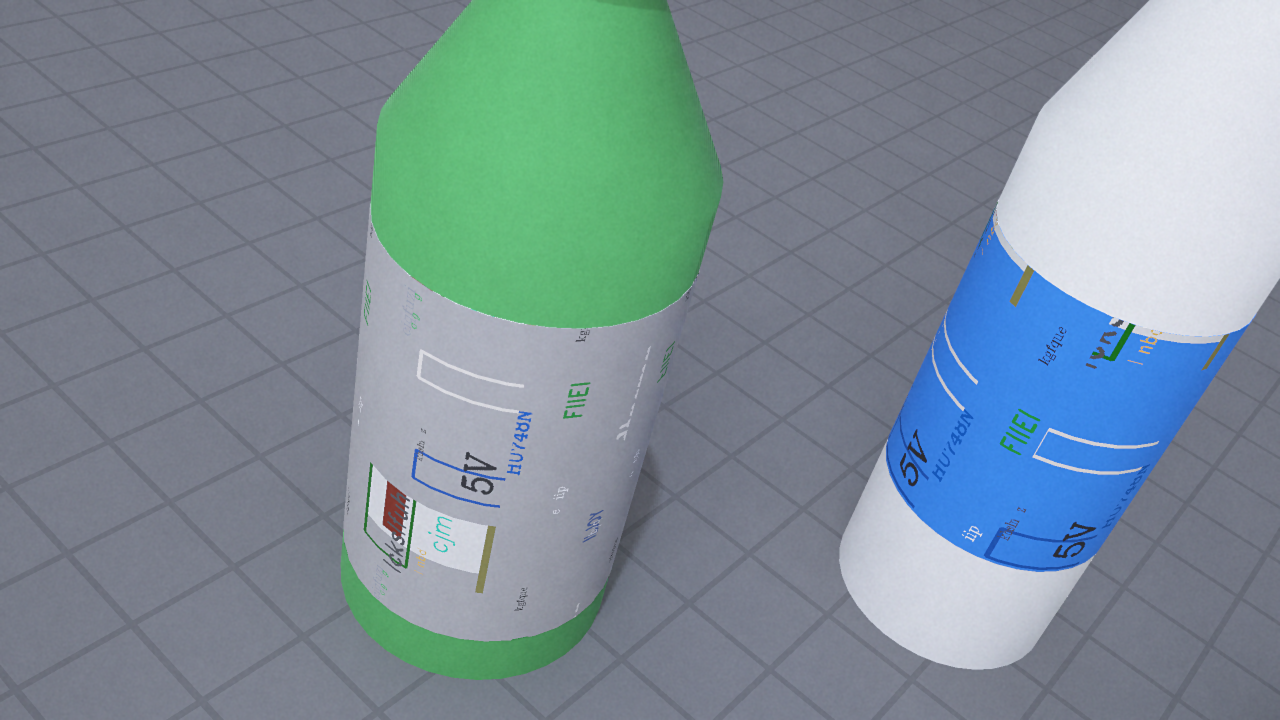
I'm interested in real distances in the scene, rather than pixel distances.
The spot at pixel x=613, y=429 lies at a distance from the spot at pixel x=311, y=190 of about 9 in.
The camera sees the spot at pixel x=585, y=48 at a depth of 8 in.
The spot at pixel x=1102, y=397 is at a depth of 10 in.
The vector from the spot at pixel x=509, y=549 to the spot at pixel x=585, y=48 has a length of 4 in.
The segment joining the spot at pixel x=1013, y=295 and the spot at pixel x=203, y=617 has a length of 8 in.
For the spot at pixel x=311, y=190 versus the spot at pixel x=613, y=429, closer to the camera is the spot at pixel x=613, y=429.
